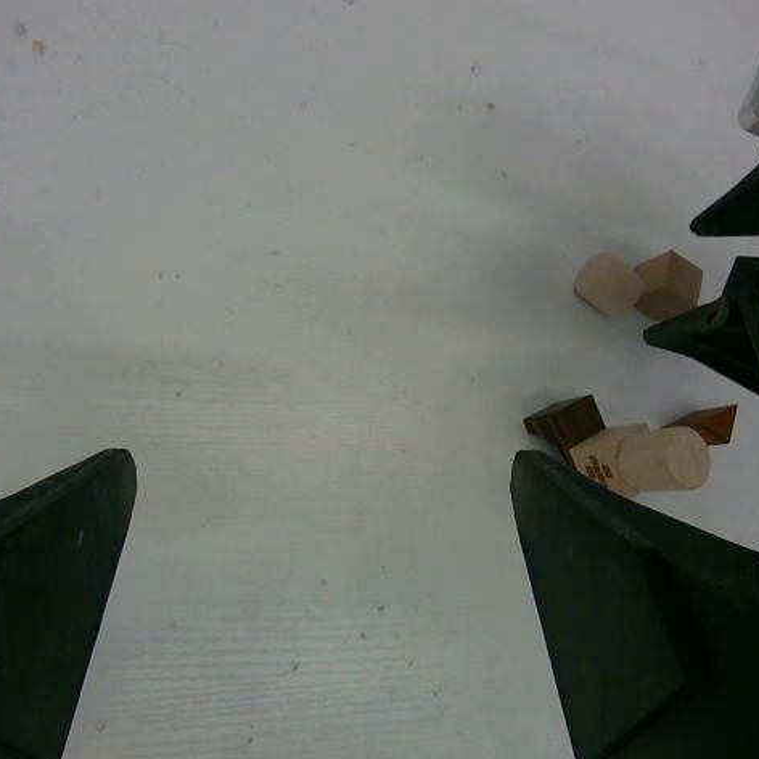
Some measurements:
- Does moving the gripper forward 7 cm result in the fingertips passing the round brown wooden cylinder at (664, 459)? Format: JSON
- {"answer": false}
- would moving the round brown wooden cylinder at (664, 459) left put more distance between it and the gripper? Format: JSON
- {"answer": false}
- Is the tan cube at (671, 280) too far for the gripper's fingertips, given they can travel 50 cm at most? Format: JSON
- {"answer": false}
